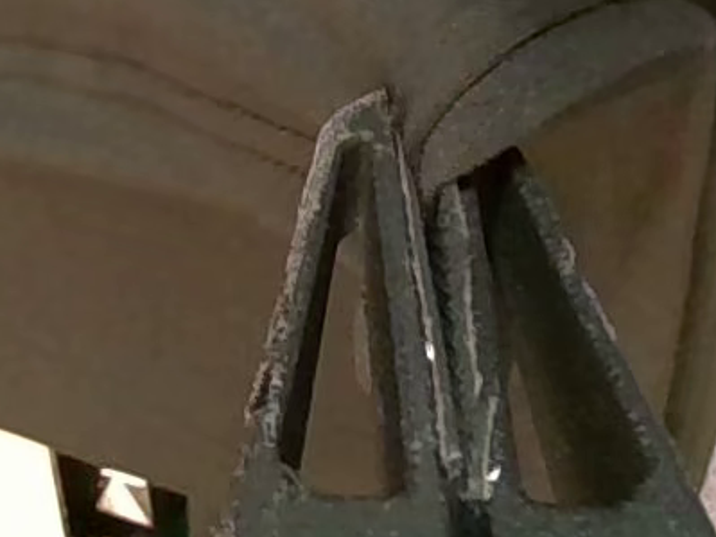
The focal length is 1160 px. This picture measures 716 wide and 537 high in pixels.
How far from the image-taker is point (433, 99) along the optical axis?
0.13 metres

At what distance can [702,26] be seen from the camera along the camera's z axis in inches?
5.69

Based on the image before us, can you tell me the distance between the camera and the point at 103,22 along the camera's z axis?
0.18m

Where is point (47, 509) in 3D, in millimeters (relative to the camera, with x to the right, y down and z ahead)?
(-233, 178, 885)

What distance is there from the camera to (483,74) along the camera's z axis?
0.12 metres

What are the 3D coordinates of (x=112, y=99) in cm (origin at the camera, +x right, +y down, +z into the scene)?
(-4.1, -2.9, 19.2)

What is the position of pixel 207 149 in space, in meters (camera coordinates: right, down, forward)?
(-0.025, -0.019, 0.187)

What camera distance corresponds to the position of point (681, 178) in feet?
0.52

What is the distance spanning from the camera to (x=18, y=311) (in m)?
0.24

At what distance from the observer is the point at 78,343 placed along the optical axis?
0.24 meters

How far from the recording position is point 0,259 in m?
0.23

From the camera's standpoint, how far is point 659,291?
17.2 cm
